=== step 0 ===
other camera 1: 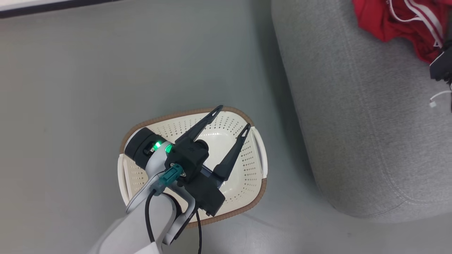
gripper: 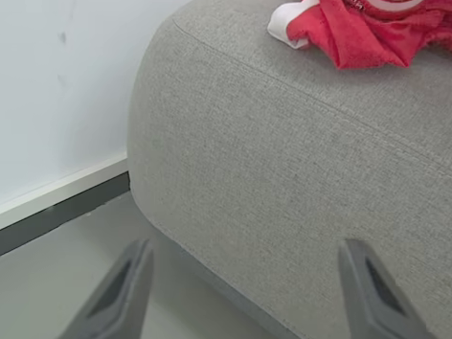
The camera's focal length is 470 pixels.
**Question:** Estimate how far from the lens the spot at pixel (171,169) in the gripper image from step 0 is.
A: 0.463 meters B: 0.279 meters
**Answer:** A: 0.463 meters

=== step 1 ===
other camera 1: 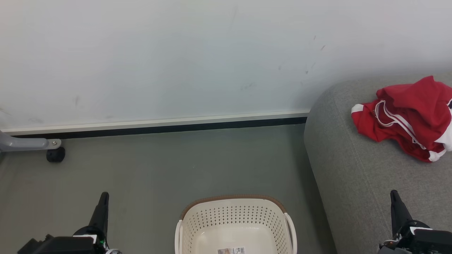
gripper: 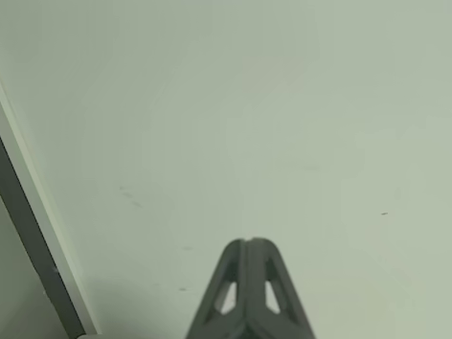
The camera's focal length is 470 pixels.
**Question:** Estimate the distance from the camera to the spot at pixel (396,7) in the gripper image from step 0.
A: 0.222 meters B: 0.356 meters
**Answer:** B: 0.356 meters

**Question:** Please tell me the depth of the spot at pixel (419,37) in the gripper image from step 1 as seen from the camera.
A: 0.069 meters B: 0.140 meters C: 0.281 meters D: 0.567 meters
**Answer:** D: 0.567 meters

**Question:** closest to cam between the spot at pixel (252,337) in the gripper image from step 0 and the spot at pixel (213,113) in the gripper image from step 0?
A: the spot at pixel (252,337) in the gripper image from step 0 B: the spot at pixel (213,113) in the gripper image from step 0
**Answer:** B: the spot at pixel (213,113) in the gripper image from step 0

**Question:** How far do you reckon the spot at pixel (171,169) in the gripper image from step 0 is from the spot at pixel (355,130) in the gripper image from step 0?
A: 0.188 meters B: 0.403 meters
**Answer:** A: 0.188 meters

